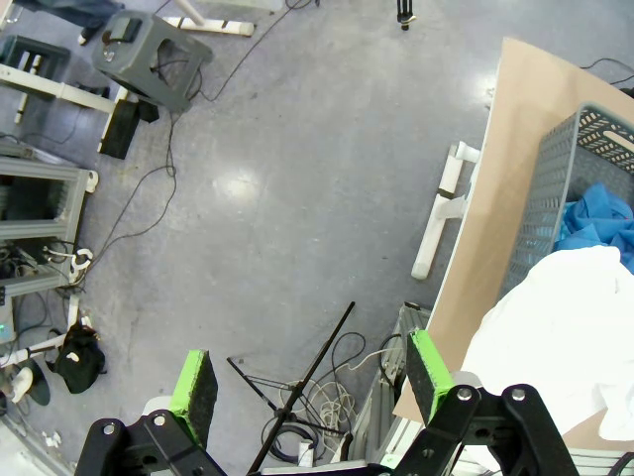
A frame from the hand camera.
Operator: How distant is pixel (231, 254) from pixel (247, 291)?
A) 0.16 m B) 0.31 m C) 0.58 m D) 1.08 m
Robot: A) 0.16 m
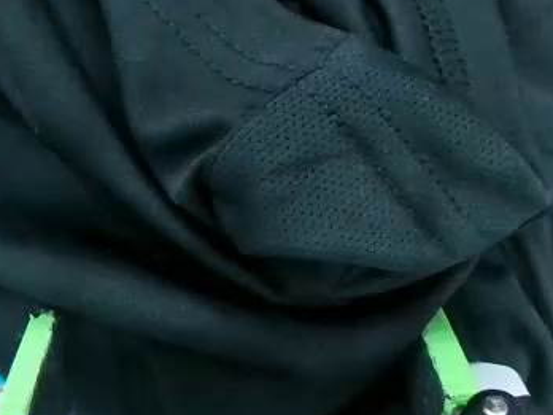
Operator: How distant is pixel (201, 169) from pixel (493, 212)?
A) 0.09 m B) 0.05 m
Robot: B) 0.05 m
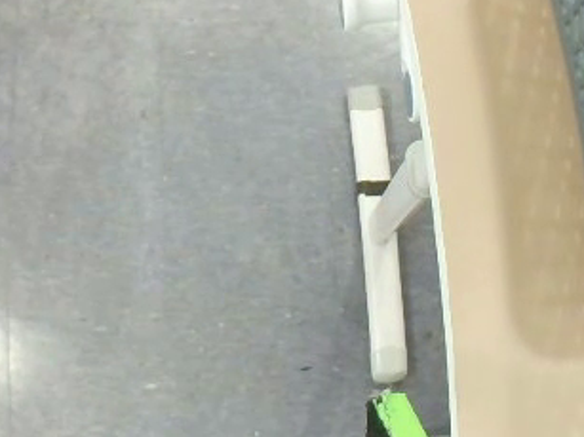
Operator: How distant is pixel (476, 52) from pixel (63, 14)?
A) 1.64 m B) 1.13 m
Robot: B) 1.13 m
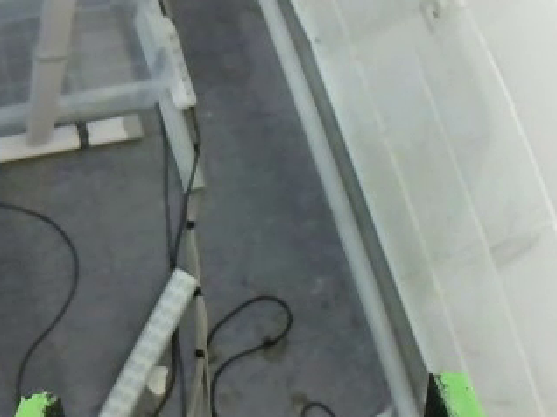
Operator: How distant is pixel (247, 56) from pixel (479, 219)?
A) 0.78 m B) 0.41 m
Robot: A) 0.78 m
